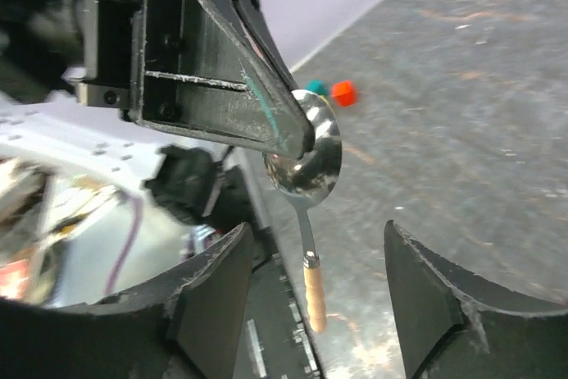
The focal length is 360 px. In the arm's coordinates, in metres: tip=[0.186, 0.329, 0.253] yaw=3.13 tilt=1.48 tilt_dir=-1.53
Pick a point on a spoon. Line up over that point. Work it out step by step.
Spoon: at (305, 175)
Going straight down, the gripper lands at: (444, 336)
Error right in the image ≈ 0.000 m
Error up in the image ≈ 0.021 m
Image right, in the arm's axes = (cos(yaw), sin(yaw)) = (cos(3.13), sin(3.13)) = (-1.000, 0.012)
Image up, in the arm's axes = (-sin(yaw), cos(yaw)) = (-0.012, -1.000)
Move = error right * image right + error up * image up = 0.000 * (-1.000, 0.012) + 0.021 * (-0.012, -1.000) = (0.000, -0.021) m
New position = tip + move = (0.186, 0.329) + (0.000, -0.021) = (0.186, 0.308) m
Length of the move = sqrt(0.000^2 + (-0.021)^2) = 0.021 m
Lined up before moving (within 0.02 m)? 0.021 >= 0.02, so no
